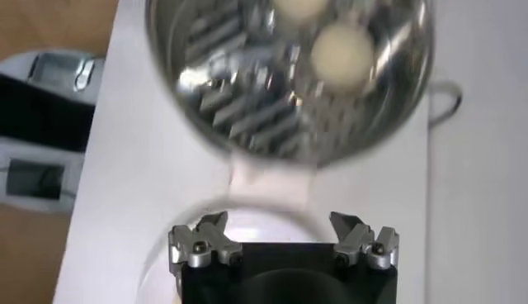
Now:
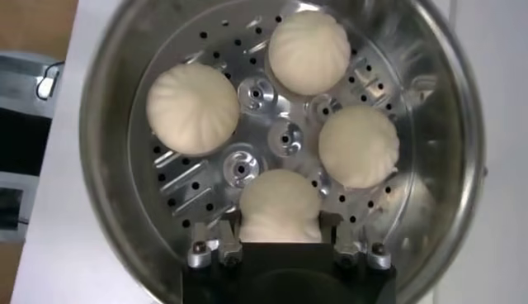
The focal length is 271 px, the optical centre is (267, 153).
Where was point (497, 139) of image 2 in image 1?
[481, 73]
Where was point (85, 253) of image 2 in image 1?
[131, 166]
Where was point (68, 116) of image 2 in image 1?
[116, 61]
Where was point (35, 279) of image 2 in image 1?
[95, 186]
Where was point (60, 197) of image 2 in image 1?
[111, 122]
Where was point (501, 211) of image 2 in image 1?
[489, 136]
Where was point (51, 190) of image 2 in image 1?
[104, 117]
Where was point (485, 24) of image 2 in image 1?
out of view
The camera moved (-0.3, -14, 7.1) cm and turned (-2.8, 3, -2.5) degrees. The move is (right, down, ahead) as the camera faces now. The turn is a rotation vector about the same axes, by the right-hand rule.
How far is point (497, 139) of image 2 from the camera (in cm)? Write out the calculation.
Match in image 1: (481, 73)
Lens distortion: small
Without the rotation = (481, 73) rotated by (2.8, -3, 2.5) degrees = (465, 71)
Disparity in y = 71 − 139 = -68 px
Pixels from centre = 71 − 153 = -82 px
Depth = (focal length × move down − pixels from centre × move ahead) / disparity = (271 × (-14) − (-82) × 7.1) / (-68) = (-3794 − (-582.2)) / (-68) = -3211.8 / (-68) = 47.2 cm
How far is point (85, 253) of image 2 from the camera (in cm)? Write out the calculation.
Match in image 1: (131, 166)
Lens distortion: small
Without the rotation = (131, 166) rotated by (2.8, -3, 2.5) degrees = (113, 147)
Disparity in y = 147 − 253 = -106 px
Pixels from centre = 147 − 153 = -6 px
Depth = (focal length × move down − pixels from centre × move ahead) / disparity = (271 × (-14) − (-6) × 7.1) / (-106) = (-3794 − (-42.6)) / (-106) = -3751.4 / (-106) = 35.4 cm
